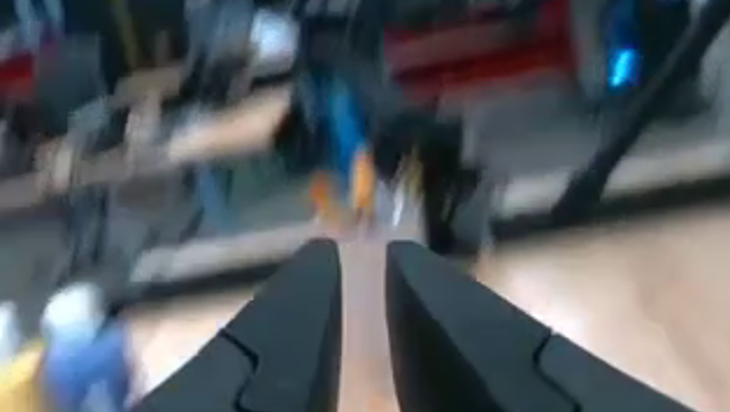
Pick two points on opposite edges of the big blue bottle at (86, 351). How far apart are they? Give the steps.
Real size ≈ 4.4 cm
Edge pixels: (48, 353), (130, 349)
Size in the image = √((130 − 48)² + (353 − 349)²) = 82 px
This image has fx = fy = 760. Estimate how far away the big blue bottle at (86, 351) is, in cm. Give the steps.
Distance = focal length × real size / size in the image = 760 × 4.4 / 82 = 40.8 cm
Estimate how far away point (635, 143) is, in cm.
73.4
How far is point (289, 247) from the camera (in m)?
0.890
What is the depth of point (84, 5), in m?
4.577
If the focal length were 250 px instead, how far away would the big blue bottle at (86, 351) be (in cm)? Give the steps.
Distance = focal length × real size / size in the image = 250 × 4.4 / 82 = 13.4 cm
